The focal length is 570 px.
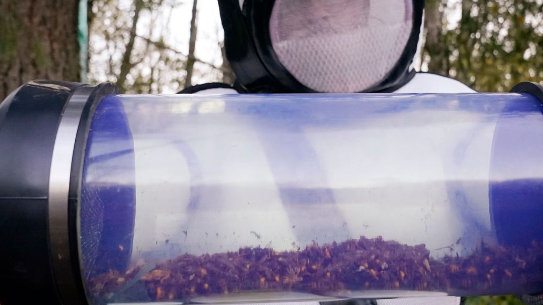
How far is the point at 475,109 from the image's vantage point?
1.03m

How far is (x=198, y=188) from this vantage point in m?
0.94

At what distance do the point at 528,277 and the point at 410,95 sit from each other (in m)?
0.40

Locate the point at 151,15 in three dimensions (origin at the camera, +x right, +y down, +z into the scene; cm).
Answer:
(-298, -345, 1470)

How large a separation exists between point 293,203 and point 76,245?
0.33 meters

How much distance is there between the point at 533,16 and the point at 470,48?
641 mm

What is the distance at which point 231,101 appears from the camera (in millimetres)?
1084

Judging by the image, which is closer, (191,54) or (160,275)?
(160,275)

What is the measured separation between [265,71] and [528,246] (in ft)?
2.69

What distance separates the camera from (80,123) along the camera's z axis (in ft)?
2.66

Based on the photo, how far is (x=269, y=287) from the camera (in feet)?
2.99

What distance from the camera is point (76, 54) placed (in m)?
3.33

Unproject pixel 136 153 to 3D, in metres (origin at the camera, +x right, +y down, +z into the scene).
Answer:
(-0.22, 0.00, 0.96)

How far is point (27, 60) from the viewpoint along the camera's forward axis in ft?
10.3

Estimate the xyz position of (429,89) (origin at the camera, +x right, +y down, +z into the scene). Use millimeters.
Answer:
(417, -166, 1461)

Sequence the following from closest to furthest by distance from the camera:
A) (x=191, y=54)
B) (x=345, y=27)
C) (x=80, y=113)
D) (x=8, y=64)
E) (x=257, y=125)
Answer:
1. (x=80, y=113)
2. (x=257, y=125)
3. (x=345, y=27)
4. (x=8, y=64)
5. (x=191, y=54)

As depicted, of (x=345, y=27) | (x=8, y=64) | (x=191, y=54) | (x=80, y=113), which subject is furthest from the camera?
(x=191, y=54)

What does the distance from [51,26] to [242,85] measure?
2.06 metres

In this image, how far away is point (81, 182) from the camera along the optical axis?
0.80 metres

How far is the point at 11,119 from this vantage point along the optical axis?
2.64 feet

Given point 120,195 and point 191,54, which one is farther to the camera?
point 191,54

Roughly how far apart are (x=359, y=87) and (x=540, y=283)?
738 millimetres

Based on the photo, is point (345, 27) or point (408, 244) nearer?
point (408, 244)
